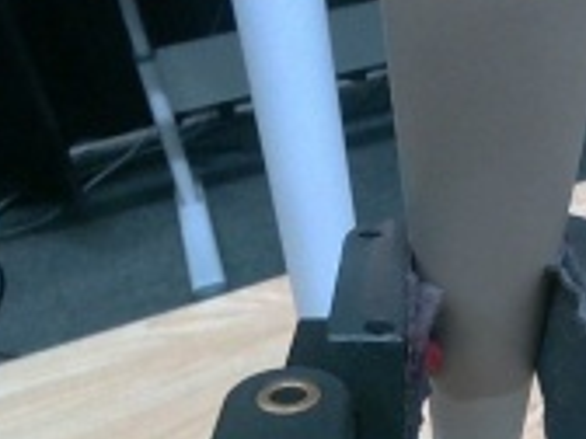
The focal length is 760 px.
Comparing the surface at (204, 57) and the surface at (130, 332), the more distant object is the surface at (204, 57).
Weighing the surface at (221, 189) against the surface at (458, 235) for camera distance, the nearer is the surface at (458, 235).
Along the camera's viewing axis, the surface at (12, 423) is 47 cm out.
In the real scene, the surface at (130, 332) and the surface at (57, 270) are separated by 120 cm, point to point.
The estimated depth of the surface at (378, 134) from the camera is 192 cm.
The surface at (57, 270) has a depth from the camera of 165 cm.
